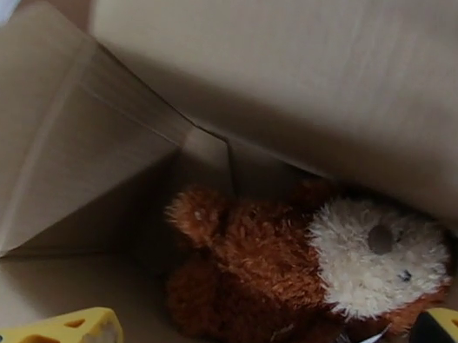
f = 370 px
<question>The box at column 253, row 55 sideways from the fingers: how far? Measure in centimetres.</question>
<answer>Left by 1.0 centimetres.</answer>
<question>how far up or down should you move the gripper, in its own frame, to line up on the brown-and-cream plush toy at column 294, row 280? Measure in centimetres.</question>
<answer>Down by 7.1 centimetres.</answer>
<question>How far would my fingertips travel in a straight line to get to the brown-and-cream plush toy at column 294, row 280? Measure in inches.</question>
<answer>4.3 inches.</answer>
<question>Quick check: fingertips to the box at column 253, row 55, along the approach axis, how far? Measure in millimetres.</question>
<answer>84 millimetres.</answer>
